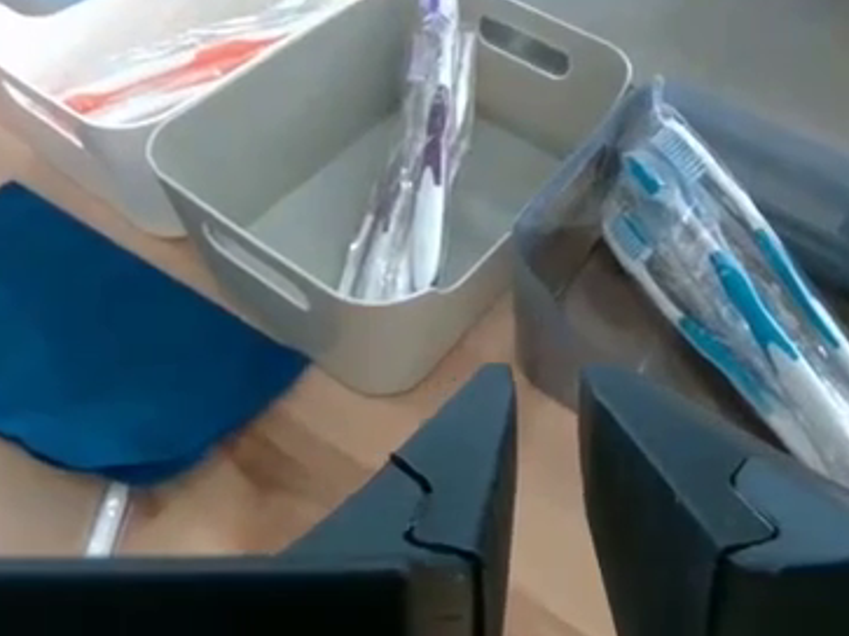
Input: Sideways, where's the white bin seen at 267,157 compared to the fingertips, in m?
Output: left: 0.119 m
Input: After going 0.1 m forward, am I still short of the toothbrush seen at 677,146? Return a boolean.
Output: true
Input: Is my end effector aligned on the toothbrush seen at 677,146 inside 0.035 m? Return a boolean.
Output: false
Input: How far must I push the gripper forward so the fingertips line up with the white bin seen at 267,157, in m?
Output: about 0.272 m
